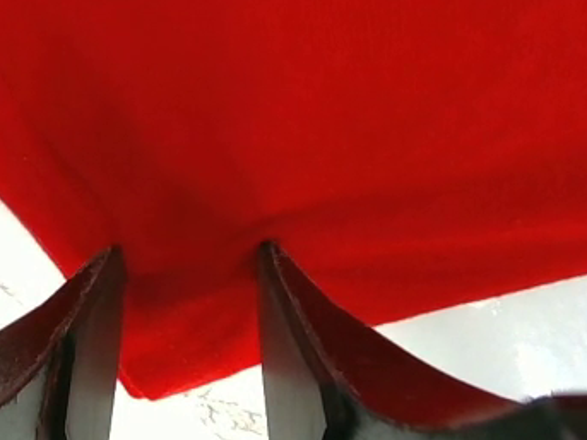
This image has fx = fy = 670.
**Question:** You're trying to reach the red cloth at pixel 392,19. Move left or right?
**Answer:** Should be right.

